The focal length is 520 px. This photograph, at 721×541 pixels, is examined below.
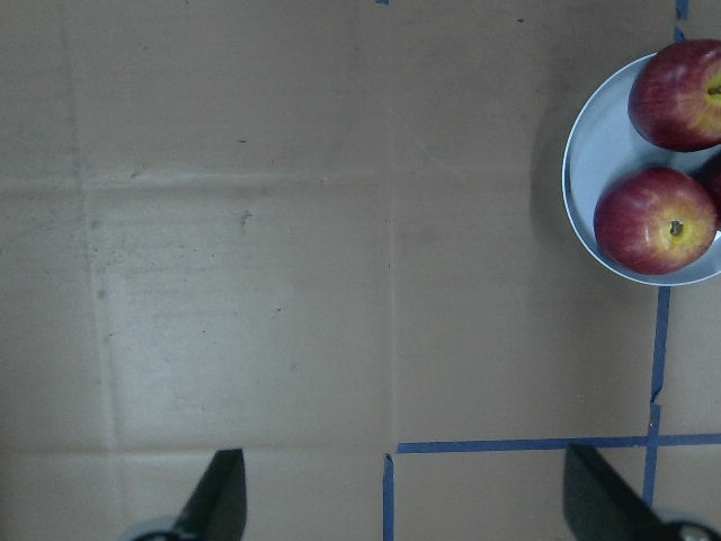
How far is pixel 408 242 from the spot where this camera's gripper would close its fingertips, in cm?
29.0

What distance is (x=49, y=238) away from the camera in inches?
16.95

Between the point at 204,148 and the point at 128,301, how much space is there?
0.144 metres

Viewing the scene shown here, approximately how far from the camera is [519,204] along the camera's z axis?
1.421ft

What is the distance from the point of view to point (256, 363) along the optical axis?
1.482 feet

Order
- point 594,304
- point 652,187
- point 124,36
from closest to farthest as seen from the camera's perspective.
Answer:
point 652,187 → point 124,36 → point 594,304

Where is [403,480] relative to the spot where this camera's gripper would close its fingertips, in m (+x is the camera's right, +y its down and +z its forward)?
(0.026, 0.131, 0.313)

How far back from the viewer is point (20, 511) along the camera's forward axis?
0.470 metres

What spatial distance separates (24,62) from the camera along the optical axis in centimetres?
40.7

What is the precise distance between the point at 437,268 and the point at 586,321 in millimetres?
138

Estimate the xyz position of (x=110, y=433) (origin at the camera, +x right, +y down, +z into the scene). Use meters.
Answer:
(-0.221, 0.142, 0.460)

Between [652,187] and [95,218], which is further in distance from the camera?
[95,218]

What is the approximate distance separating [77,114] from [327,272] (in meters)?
0.235

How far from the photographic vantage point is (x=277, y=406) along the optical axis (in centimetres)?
45.9

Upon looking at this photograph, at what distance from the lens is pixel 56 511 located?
471mm

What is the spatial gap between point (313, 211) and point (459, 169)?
12.4cm

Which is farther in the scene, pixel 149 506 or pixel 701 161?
pixel 149 506

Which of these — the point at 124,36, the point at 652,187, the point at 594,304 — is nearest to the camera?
the point at 652,187

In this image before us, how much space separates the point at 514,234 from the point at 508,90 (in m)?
0.116

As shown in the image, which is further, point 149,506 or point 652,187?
point 149,506

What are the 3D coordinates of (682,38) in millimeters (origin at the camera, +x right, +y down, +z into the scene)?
(255, -186, 413)

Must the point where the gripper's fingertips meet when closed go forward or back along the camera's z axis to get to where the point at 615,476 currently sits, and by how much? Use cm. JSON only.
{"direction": "back", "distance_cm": 3.5}

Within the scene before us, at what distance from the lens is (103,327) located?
44.4cm

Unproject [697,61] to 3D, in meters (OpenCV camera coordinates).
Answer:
(0.224, -0.141, 0.347)

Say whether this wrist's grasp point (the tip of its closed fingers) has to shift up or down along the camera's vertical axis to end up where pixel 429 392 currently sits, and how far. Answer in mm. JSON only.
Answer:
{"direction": "down", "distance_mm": 48}

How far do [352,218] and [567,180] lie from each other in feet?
0.575

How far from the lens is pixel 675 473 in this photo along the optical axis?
1.570ft
